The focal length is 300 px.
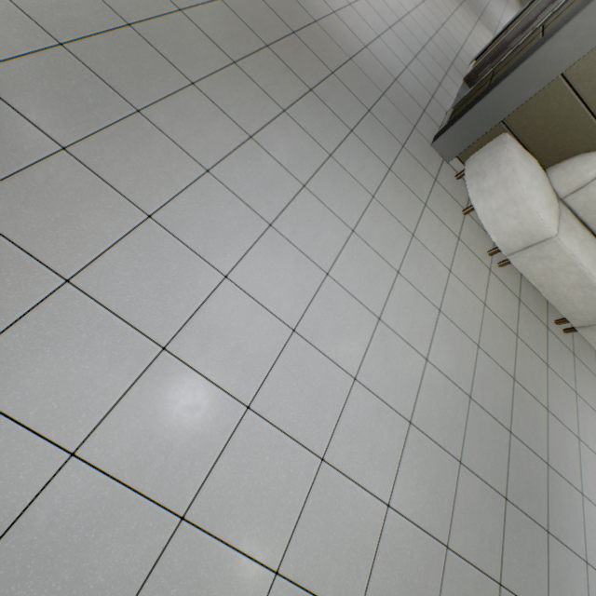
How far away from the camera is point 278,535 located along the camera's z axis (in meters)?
1.37

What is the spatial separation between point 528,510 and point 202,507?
7.93 ft

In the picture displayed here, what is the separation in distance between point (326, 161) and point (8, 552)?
270 cm

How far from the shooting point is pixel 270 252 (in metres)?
1.87

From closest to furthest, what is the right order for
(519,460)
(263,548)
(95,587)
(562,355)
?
(95,587)
(263,548)
(519,460)
(562,355)

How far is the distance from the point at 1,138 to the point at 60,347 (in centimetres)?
102

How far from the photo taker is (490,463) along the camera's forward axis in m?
2.19

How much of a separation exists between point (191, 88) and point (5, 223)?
1425mm

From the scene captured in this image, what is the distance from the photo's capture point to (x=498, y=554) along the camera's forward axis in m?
1.95

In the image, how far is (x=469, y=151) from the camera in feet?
10.9

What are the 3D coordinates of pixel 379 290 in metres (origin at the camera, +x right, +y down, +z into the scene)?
(0.61, -0.06, 2.23)

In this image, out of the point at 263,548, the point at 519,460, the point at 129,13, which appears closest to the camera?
the point at 263,548

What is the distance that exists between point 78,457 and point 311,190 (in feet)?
6.63

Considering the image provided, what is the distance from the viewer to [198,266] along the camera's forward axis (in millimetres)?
1615

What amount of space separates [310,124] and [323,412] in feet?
7.38

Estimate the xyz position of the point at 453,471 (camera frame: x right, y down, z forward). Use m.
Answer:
(1.04, 1.16, 2.00)

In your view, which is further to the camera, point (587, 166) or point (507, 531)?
point (587, 166)

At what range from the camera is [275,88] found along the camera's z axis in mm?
2430

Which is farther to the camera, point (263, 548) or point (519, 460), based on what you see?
point (519, 460)

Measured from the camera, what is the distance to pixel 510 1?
952 cm

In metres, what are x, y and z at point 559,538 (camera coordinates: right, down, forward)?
(1.99, 1.83, 2.27)

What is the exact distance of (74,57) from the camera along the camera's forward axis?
5.49ft

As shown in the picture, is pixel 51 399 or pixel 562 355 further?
pixel 562 355
